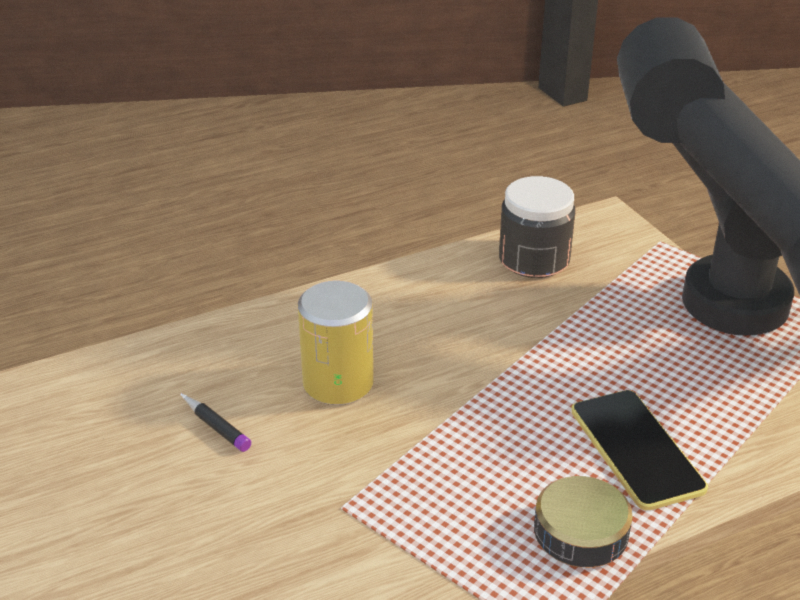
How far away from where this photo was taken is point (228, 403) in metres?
1.186

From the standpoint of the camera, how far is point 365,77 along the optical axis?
147.62 inches

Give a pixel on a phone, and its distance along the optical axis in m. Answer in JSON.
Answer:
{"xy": [639, 450], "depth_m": 1.116}

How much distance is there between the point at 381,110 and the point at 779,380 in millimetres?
2581

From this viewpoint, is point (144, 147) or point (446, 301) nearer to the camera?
point (446, 301)

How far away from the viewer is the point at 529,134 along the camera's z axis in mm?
3531

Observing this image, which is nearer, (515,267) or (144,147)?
(515,267)

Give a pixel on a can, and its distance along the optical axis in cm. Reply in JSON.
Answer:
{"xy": [582, 521], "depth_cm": 100.7}

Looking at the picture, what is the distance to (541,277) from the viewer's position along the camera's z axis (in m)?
1.361

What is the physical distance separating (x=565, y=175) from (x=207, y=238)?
3.424 ft

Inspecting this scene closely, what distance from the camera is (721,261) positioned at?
126.1 centimetres

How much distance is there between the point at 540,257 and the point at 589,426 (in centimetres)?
26.3

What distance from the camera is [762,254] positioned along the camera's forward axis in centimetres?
121.6

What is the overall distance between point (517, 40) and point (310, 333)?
9.127ft

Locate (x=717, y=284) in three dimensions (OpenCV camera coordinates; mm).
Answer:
(352, -17, 1279)

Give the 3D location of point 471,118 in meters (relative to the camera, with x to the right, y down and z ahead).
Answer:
(0.224, -0.569, 3.615)

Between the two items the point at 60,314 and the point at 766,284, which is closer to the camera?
the point at 766,284

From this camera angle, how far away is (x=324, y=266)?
2.965m

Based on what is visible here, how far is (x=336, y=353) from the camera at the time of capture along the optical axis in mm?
1138
